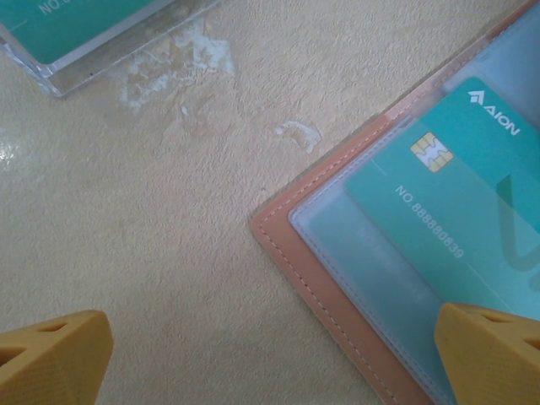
Looking at this frame, how far are the fingertips from the teal card at (x=450, y=191)? Give it in mm. -> 66 millimetres
Looking at this frame, how far are the fingertips from the card holder at (x=377, y=307)? Give it in mm. -> 33 millimetres
